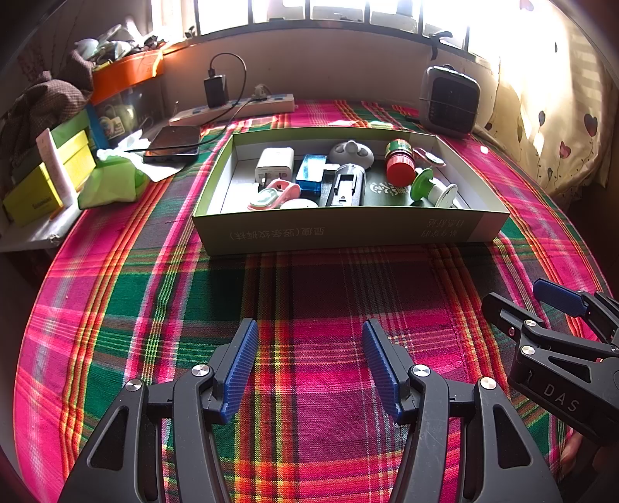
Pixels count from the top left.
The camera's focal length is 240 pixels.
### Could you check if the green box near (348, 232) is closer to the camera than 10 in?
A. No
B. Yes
B. Yes

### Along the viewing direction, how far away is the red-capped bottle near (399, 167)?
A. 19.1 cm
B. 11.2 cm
A. 19.1 cm

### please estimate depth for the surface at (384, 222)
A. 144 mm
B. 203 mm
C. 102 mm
A. 144 mm

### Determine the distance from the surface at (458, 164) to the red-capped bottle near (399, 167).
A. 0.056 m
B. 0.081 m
B. 0.081 m

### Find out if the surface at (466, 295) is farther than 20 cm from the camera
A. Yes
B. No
B. No

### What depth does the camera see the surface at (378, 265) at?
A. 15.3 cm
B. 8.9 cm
A. 15.3 cm

